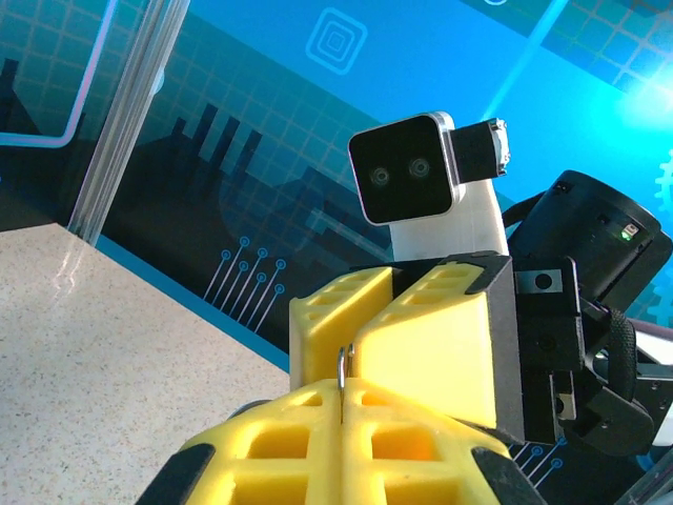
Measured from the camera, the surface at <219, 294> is 72.8 centimeters away.
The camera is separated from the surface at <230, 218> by 69.4 centimeters.
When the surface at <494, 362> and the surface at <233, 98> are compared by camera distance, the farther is the surface at <233, 98>.
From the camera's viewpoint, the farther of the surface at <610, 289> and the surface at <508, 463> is the surface at <610, 289>.
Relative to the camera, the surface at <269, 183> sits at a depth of 66.7 centimeters.
